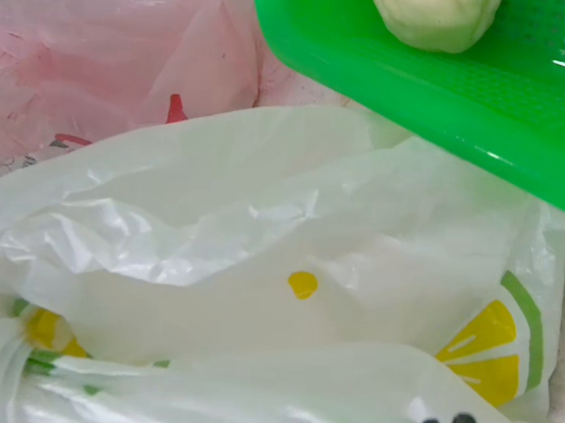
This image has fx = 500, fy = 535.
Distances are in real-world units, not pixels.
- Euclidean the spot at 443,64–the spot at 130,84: 26.0 cm.
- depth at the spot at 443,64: 23.1 cm.
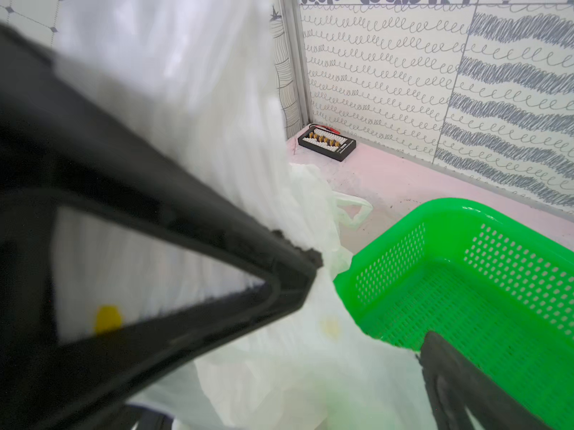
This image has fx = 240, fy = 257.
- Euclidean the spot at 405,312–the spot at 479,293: 10.9 cm.
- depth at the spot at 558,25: 29.0 cm.
